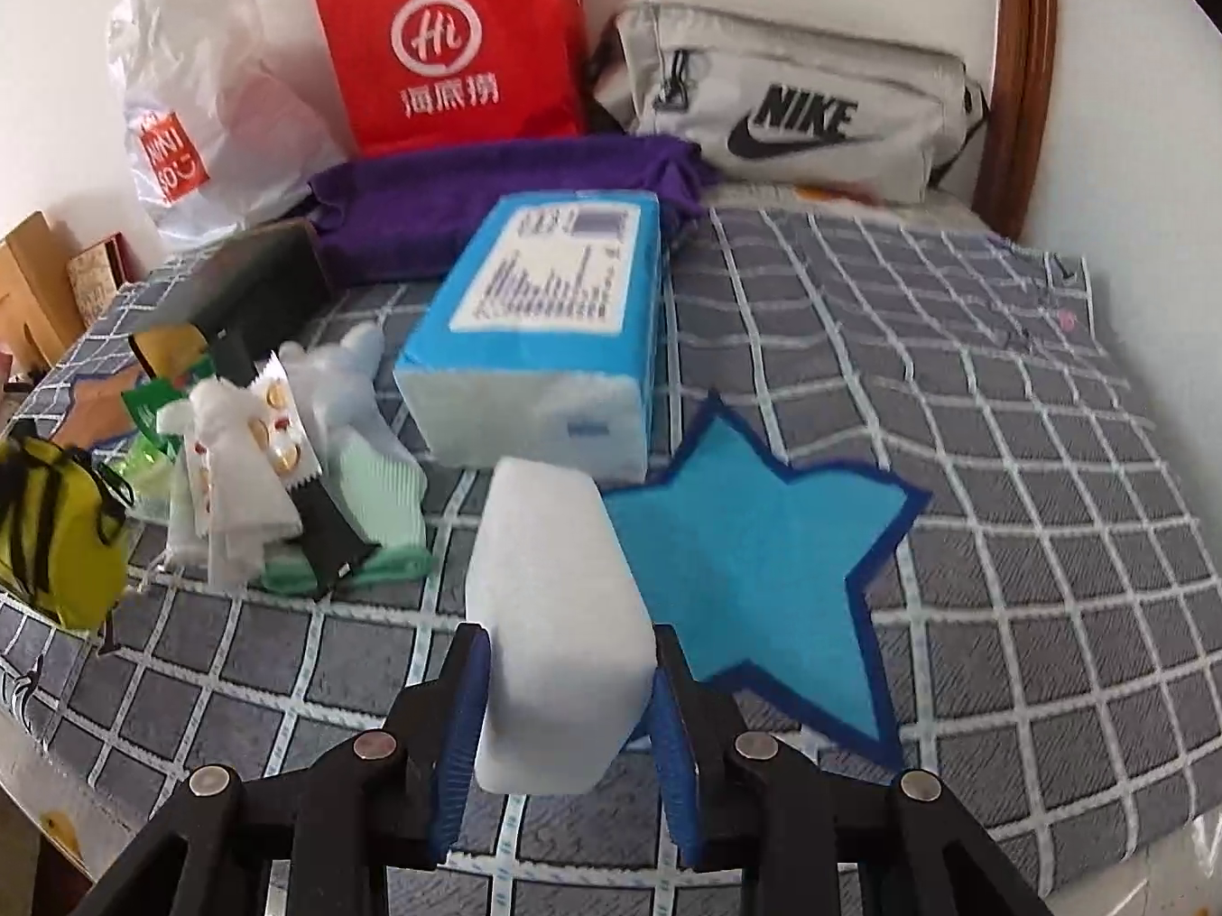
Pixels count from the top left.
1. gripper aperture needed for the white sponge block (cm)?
~3.5cm
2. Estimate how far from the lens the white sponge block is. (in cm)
~11.1cm
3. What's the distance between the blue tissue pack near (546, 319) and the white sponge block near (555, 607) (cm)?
~11.9cm
